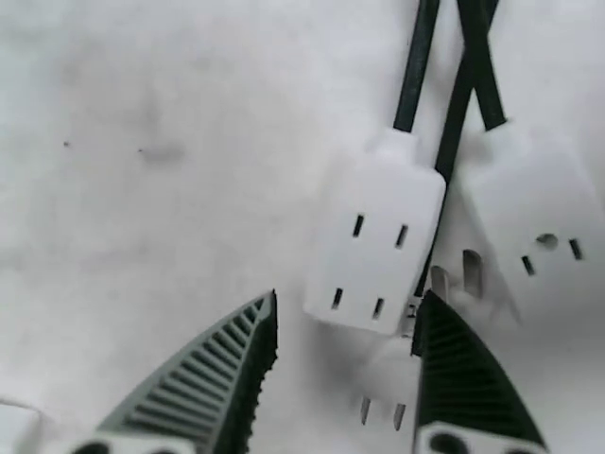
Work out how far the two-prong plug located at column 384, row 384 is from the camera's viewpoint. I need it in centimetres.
Roughly 14.4 cm.
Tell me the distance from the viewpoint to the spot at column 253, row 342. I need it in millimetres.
Roughly 105 mm.
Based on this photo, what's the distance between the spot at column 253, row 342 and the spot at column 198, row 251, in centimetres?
Roughly 4.7 cm.
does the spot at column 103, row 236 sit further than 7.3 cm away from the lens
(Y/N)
Y.
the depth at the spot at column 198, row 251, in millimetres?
Roughly 141 mm.
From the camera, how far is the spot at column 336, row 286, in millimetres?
Roughly 121 mm.
